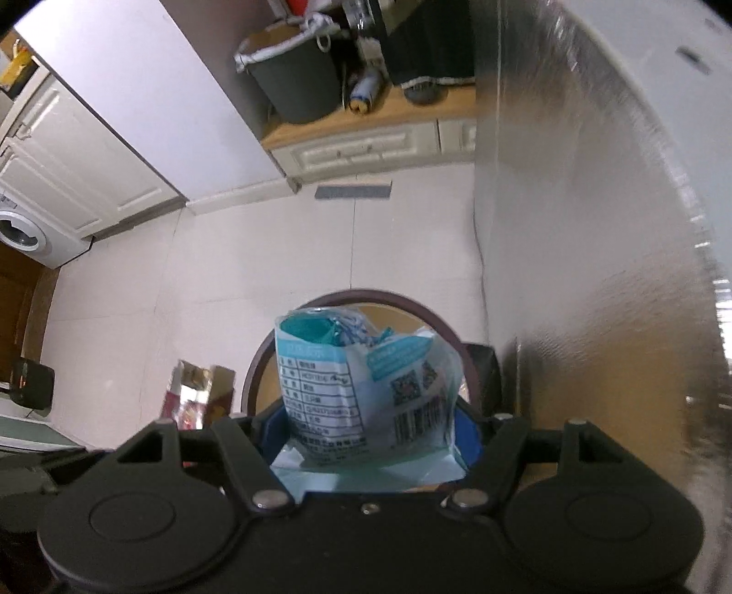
Depth estimate for the crumpled pale-blue plastic wrapper, please. Give it in inches.
=> 4.1
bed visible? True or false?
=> False.
is the point at x=497, y=98 nearer to camera compared to the point at x=273, y=91
True or false?
=> True.
